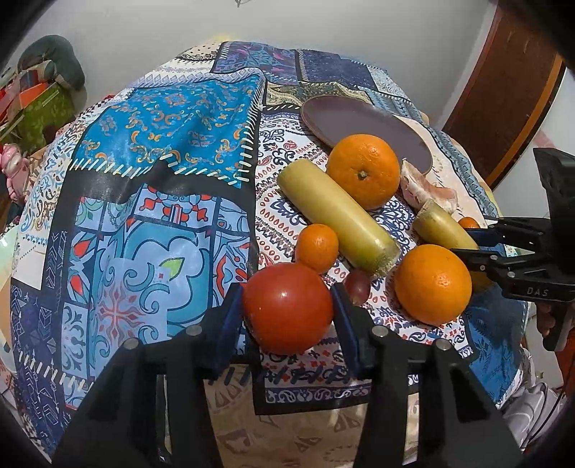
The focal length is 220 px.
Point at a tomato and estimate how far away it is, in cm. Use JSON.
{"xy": [288, 307], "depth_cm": 9.3}
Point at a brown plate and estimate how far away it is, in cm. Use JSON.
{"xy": [334, 117], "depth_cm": 28.3}
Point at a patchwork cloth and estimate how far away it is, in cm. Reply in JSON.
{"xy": [154, 205], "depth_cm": 13.9}
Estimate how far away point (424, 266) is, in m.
0.12
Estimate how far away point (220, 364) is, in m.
0.07
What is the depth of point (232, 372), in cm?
10.6
